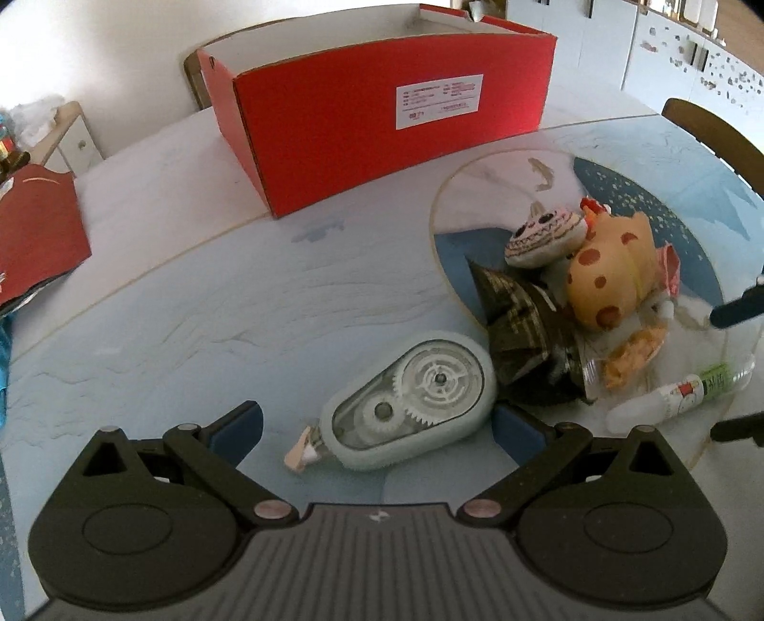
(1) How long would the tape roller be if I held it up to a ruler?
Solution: It comes to about 3.5 inches.
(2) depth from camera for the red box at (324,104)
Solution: Looks like 7.3 inches.
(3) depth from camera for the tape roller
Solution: Maybe 5.8 inches.
